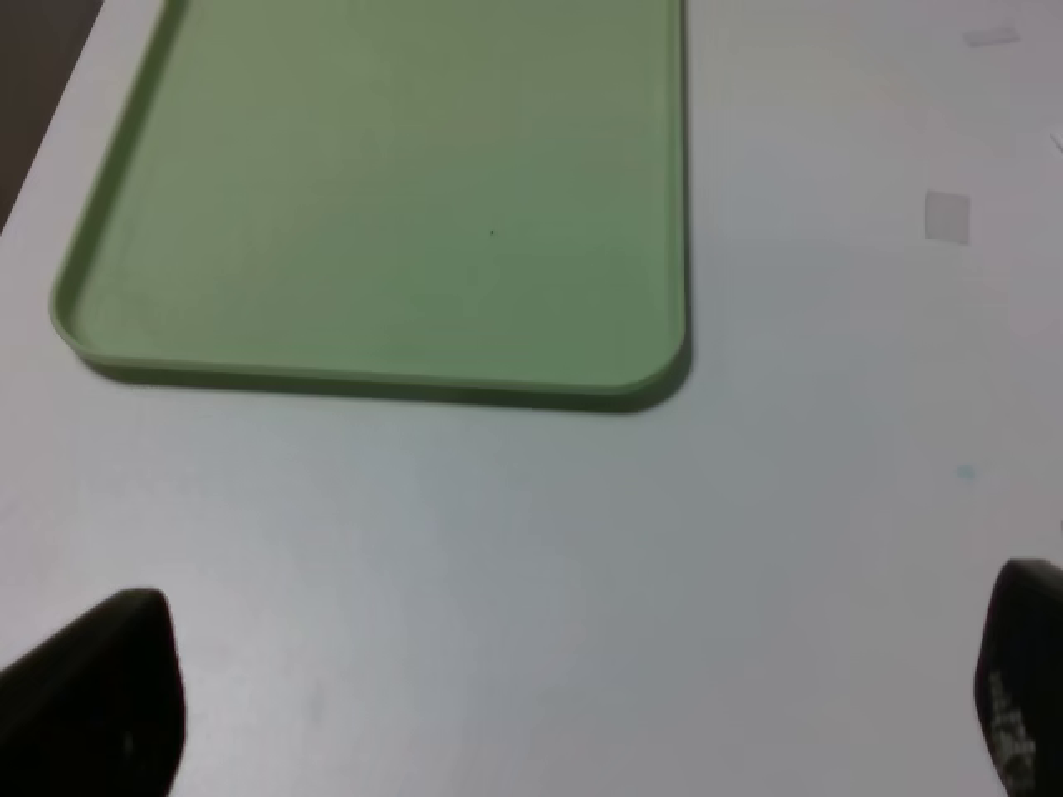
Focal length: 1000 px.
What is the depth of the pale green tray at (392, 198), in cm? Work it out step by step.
Physical span ~ 25.5 cm
Edge pixels: (90, 204), (683, 204)
Span in pixels = 683 - 90 = 593 px
Depth = focal length * physical span / span in pixels = 1000 * 25.5 / 593 = 43.0 cm
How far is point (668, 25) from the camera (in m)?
0.495
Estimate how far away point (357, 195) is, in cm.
44.4
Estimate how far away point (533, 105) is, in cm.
47.1
